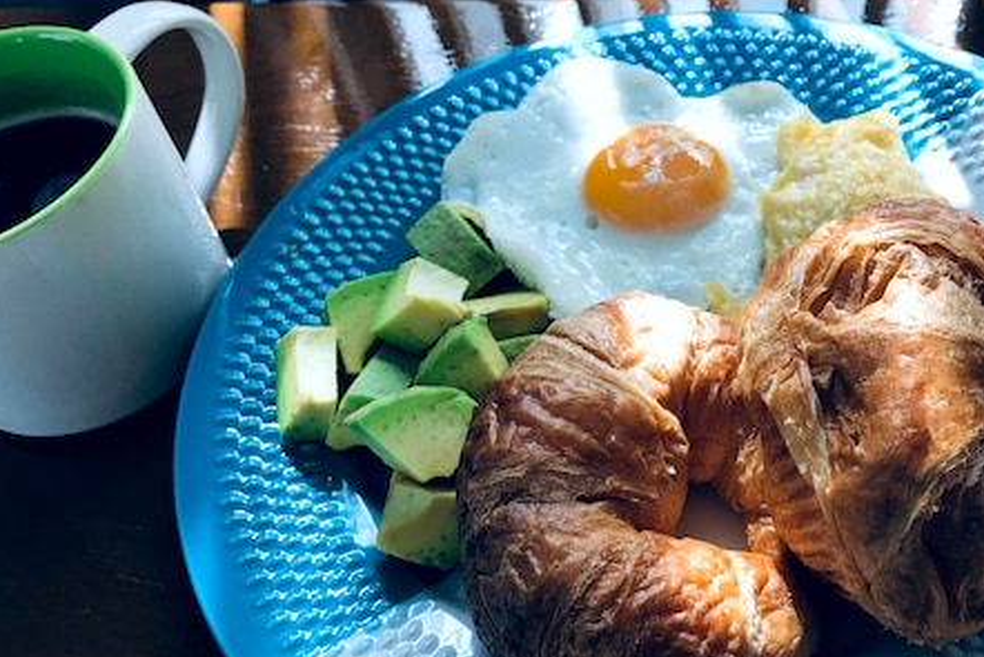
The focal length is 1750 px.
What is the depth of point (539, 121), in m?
0.510
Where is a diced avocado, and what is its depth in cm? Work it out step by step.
Pixel: (417, 428)
Endpoints: (352, 433), (470, 422)
Span in the image = sqrt((470 - 352)**2 + (433 - 422)**2) = 119 px
True span ~ 2.9 cm
Distance = focal length * true span / span in the image = 1750 * 2.9 / 119 = 42.6 cm
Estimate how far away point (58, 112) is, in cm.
44.6
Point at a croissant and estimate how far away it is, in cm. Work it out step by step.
Pixel: (916, 415)
Endpoints: (862, 214), (973, 629)
Span in the image = sqrt((973 - 862)**2 + (629 - 214)**2) = 430 px
True span ~ 9.4 cm
Distance = focal length * true span / span in the image = 1750 * 9.4 / 430 = 38.3 cm
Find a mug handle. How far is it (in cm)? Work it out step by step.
Pixel: (217, 76)
Endpoints: (148, 1), (228, 159)
Span in the image = sqrt((228 - 148)**2 + (159 - 1)**2) = 177 px
True span ~ 4.7 cm
Distance = focal length * true span / span in the image = 1750 * 4.7 / 177 = 46.5 cm
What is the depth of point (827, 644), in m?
0.400
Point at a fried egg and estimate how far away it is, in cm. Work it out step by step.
Pixel: (622, 181)
Endpoints: (444, 185), (773, 177)
Span in the image = sqrt((773 - 444)**2 + (185 - 177)**2) = 329 px
True span ~ 9.3 cm
Distance = focal length * true span / span in the image = 1750 * 9.3 / 329 = 49.5 cm
